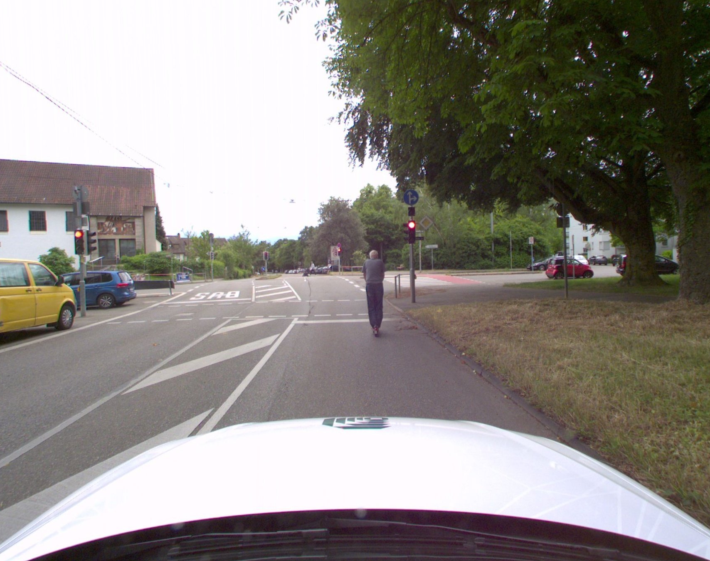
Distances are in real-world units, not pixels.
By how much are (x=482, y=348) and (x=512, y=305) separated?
451cm

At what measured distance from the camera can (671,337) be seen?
540 cm

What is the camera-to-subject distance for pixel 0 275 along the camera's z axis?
8.92 meters

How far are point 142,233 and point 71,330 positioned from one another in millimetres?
41175

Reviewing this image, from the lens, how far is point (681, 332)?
5901mm

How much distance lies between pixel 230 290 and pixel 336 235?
30716 millimetres

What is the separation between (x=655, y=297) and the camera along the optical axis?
1206cm

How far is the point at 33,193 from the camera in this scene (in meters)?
43.0

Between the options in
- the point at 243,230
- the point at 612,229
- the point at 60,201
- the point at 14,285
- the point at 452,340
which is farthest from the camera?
the point at 243,230

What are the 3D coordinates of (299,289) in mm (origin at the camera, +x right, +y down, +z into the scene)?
(-3285, 500, 23998)

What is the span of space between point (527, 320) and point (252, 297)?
14516 mm

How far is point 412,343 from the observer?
8.11m

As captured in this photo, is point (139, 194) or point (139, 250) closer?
point (139, 250)

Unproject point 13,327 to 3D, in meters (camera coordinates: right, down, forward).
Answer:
(-7.70, 1.04, 9.04)

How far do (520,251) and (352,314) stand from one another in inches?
1541

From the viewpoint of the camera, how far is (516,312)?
893 centimetres

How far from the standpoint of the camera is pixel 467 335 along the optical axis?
24.4ft

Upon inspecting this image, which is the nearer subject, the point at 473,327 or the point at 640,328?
the point at 640,328

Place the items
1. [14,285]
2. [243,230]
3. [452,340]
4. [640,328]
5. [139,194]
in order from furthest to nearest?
1. [243,230]
2. [139,194]
3. [14,285]
4. [452,340]
5. [640,328]

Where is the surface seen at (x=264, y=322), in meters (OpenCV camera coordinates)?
(-2.51, 1.15, 11.16)

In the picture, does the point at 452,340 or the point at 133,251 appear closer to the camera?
the point at 452,340

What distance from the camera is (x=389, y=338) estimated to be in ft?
28.4

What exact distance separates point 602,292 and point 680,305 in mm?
7489
